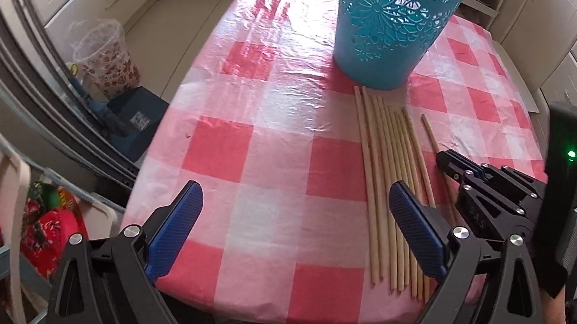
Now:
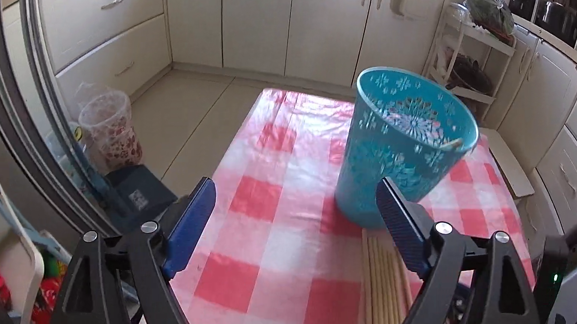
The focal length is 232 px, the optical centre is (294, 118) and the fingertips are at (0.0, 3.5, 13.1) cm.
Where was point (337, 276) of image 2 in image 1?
[341, 134]
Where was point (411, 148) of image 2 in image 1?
out of view
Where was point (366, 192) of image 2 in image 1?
[364, 35]
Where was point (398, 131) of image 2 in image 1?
out of view
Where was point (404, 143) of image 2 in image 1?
out of view
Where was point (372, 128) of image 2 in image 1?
out of view
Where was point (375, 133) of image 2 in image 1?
out of view
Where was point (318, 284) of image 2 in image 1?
[321, 143]
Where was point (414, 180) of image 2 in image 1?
[413, 5]
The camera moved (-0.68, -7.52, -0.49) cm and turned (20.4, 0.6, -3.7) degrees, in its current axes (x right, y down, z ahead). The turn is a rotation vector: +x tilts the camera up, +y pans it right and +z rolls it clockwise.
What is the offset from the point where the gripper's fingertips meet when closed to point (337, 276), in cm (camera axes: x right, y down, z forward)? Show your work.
Match in image 1: (341, 134)
Lens distortion: too large to triangulate
Depth ≈ 20.2 cm
Right of the camera ≈ 4.5 cm
Down from the camera ≈ 16.8 cm
From the fingertips = (right, down, depth) - fingertips = (4.5, 16.8, 20.2) - (0.0, 3.5, 13.1) = (4.5, 13.3, 7.1) cm
Between the fingers? no
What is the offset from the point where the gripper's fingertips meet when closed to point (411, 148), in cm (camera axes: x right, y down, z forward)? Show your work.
Match in image 1: out of view, so can't triangulate
Depth ≈ 15.7 cm
Right of the camera ≈ 8.7 cm
Down from the camera ≈ 2.2 cm
From the fingertips = (right, down, depth) - fingertips = (8.7, 2.2, 15.7) - (0.0, 3.5, 13.1) = (8.7, -1.3, 2.6) cm
Between the fingers? no
